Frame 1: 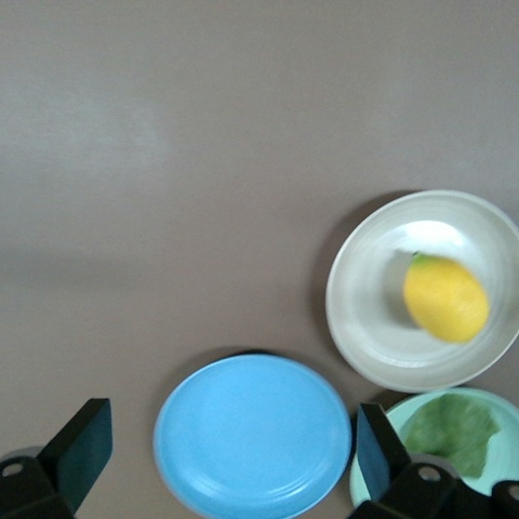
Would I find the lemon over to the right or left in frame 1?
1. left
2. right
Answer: 2
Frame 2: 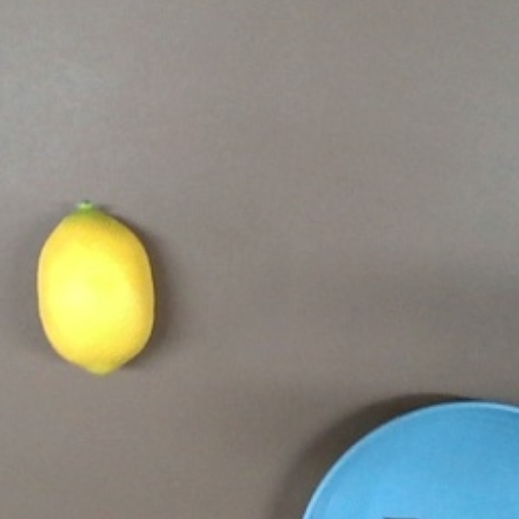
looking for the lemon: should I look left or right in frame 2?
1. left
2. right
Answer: 1
